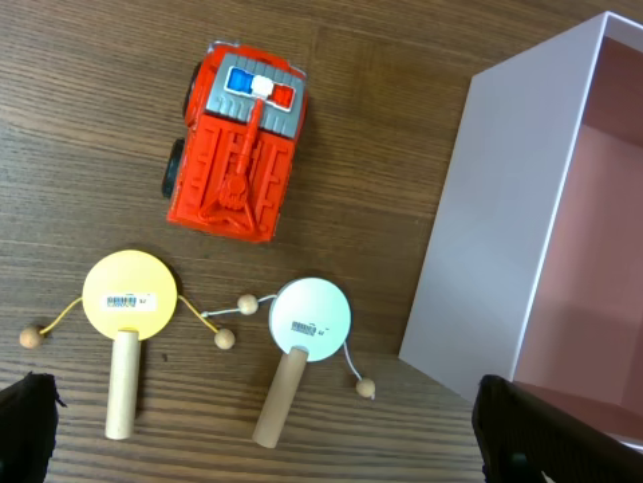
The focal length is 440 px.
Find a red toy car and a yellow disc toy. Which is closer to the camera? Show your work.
Red toy car: at (245, 99), depth ≈ 18.7 cm
Yellow disc toy: at (129, 286), depth ≈ 23.7 cm
Depths: 18.7 < 23.7
Closer to the camera: red toy car
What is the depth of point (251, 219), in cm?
18.8
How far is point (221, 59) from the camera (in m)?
0.191
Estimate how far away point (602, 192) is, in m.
0.309
